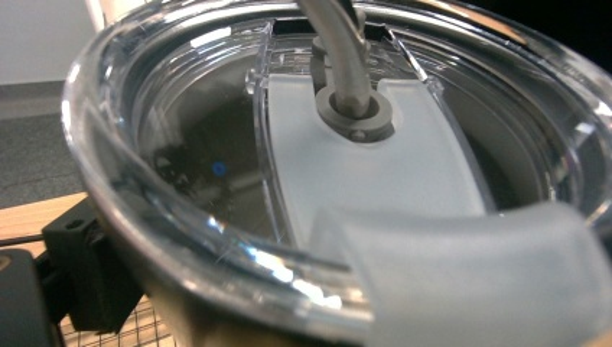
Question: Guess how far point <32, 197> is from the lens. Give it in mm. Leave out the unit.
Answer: 1015

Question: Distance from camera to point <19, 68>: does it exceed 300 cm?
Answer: Nope

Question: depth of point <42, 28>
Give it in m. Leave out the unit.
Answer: 1.220

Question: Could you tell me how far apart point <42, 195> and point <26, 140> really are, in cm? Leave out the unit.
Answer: 31.3

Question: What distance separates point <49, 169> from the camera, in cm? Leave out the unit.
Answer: 109.6

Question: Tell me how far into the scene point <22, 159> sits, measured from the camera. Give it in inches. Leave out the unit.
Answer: 43.7

